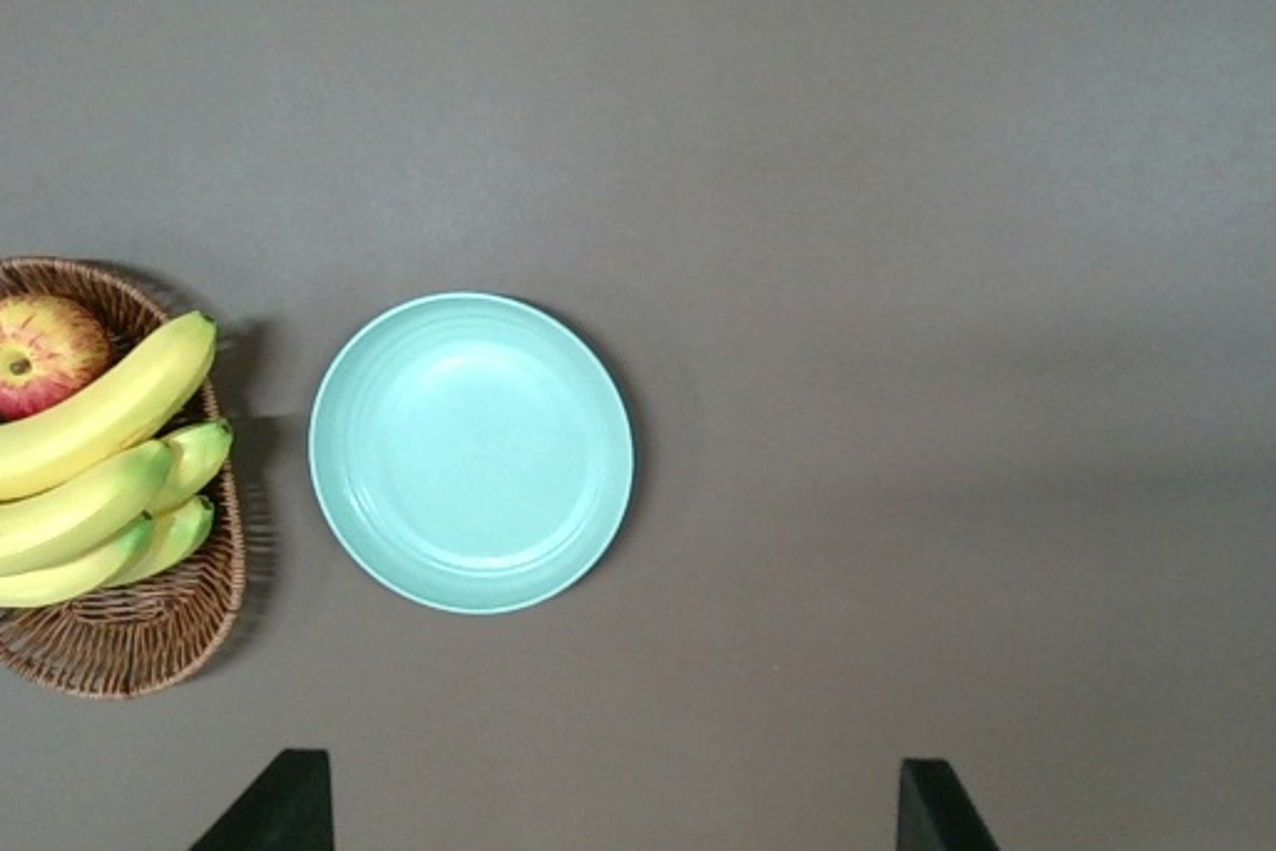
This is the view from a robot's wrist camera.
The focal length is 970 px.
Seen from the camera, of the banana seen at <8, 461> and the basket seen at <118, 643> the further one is the basket.
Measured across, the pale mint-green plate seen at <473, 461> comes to 19.9 centimeters.
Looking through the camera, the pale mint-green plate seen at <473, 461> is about 60.7 centimeters away.
